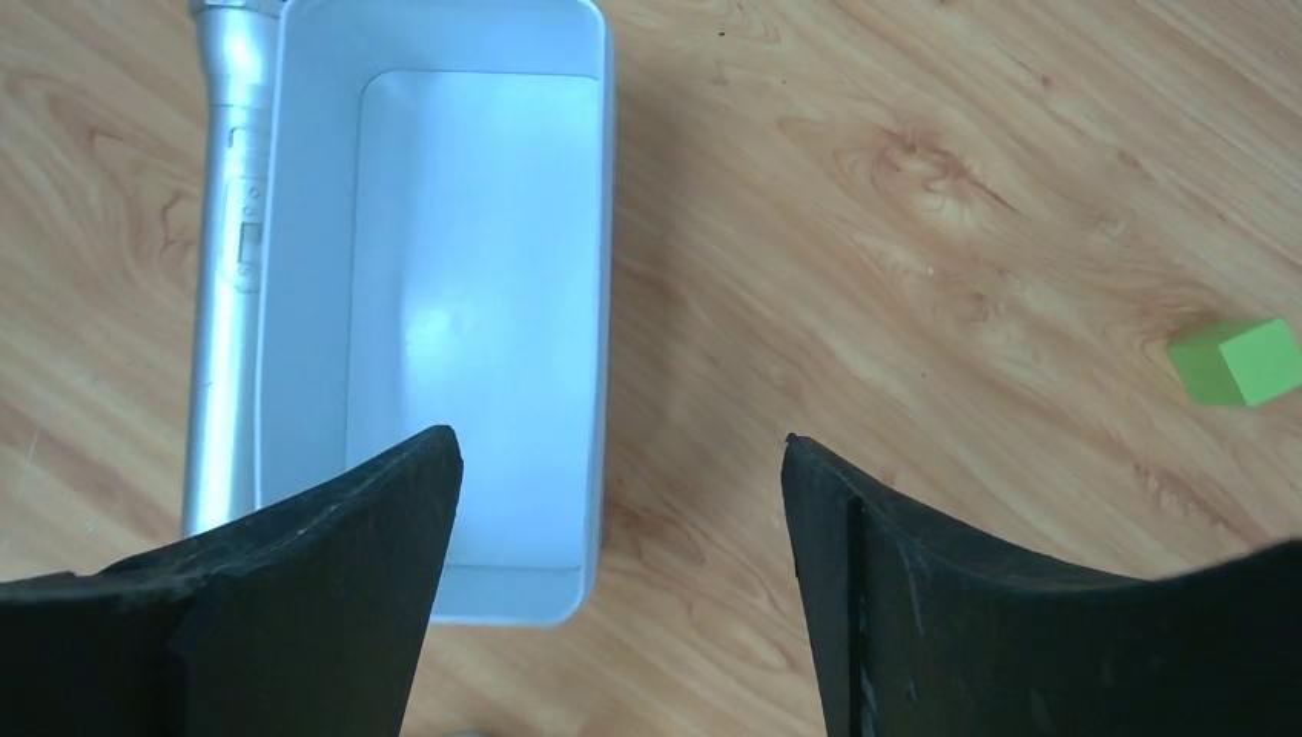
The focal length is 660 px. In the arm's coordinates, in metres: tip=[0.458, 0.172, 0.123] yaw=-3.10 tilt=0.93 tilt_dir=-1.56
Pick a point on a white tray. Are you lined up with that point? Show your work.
White tray: pixel (436, 264)
Spot straight below the gripper: (621, 425)
Gap right in the image ≈ -0.070 m
Gap up in the image ≈ 0.063 m
Image right, in the arm's axes = (cos(yaw), sin(yaw)) = (cos(-3.10), sin(-3.10)) = (-0.999, -0.042)
Image up, in the arm's axes = (-sin(yaw), cos(yaw)) = (0.042, -0.999)
Move = gap right × image right + gap up × image up = -0.070 × (-0.999, -0.042) + 0.063 × (0.042, -0.999) = (0.073, -0.060) m
Target = tip + move = (0.458, 0.172) + (0.073, -0.060) = (0.531, 0.112) m
Length of the move = √(0.073² + (-0.060)²) = 0.094 m
Lined up (within 0.02 m)? 0.094 ≥ 0.02, so no
